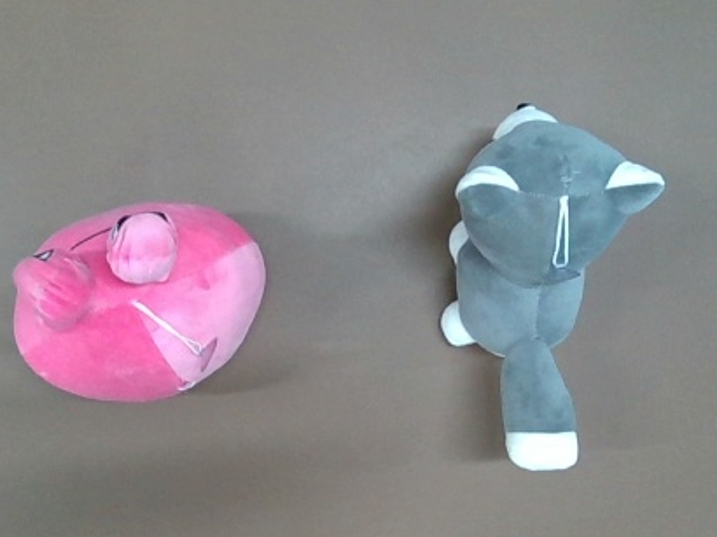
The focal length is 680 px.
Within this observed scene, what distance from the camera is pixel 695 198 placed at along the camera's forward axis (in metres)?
0.610

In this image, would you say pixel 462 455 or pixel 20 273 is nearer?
pixel 20 273

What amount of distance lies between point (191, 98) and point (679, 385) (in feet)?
1.656

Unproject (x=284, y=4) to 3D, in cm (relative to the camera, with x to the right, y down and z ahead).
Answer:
(-6.4, -22.7, 59.3)

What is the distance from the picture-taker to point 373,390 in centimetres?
60.0

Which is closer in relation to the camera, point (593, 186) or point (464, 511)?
point (593, 186)

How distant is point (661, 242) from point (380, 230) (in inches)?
9.96

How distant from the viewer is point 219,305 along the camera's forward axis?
48.0cm

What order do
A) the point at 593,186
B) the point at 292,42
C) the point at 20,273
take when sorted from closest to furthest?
1. the point at 20,273
2. the point at 593,186
3. the point at 292,42

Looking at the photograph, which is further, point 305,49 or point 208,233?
point 305,49

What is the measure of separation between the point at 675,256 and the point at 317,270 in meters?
0.322

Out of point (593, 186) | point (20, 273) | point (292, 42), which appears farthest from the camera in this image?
point (292, 42)

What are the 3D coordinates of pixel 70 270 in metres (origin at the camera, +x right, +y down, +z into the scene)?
(-0.174, 0.001, 0.407)

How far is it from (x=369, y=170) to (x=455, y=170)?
0.247 feet

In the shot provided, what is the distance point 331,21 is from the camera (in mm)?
595

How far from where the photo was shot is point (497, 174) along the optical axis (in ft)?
1.481

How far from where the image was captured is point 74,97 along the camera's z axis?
58.6cm

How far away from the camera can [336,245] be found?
0.597 meters

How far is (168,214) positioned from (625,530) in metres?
0.490

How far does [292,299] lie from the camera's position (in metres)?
0.596

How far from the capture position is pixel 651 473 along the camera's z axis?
0.611 m

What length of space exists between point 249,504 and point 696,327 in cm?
43.5

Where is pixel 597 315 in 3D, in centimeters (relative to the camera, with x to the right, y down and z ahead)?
(21.4, 4.3, 60.8)
